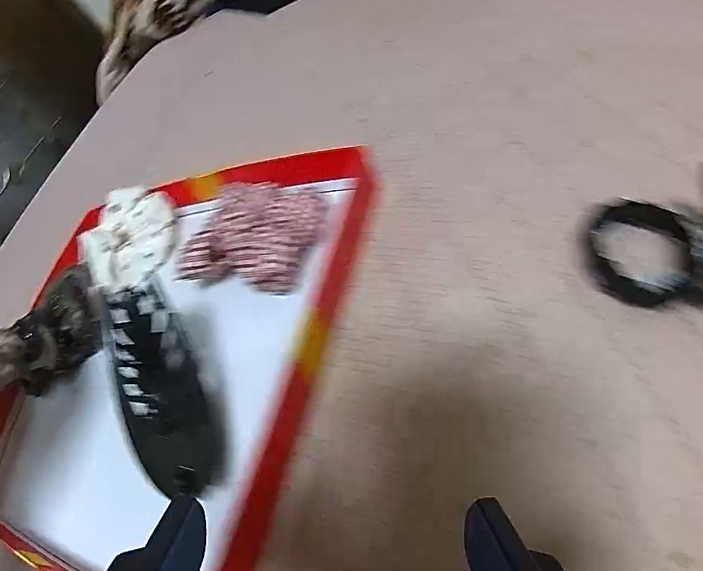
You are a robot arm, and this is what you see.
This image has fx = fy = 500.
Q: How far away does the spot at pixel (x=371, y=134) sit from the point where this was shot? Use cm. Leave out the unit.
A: 33.9
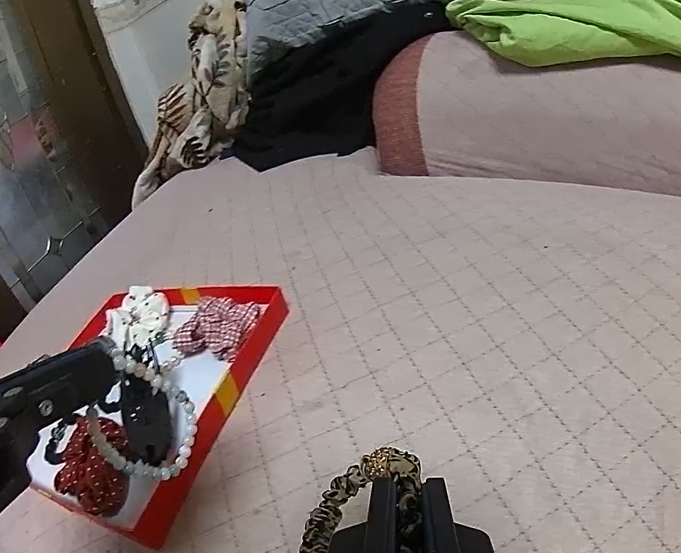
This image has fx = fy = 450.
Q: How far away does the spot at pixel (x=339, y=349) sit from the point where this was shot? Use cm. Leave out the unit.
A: 38.5
